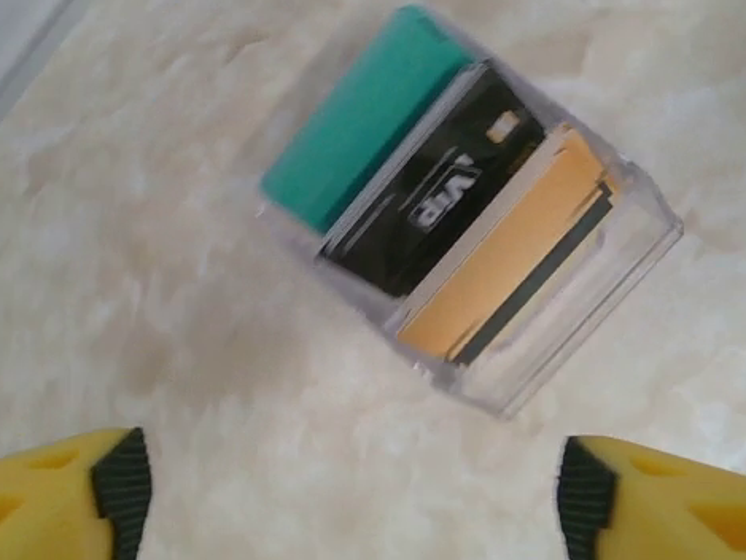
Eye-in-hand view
How far forward along the tool axis does the pocketed black card near 489,134 sit relative to the gripper's fingertips? No need to be exact.
15 cm
Gripper needs to go left or right to reach the pocketed black card near 489,134?
right
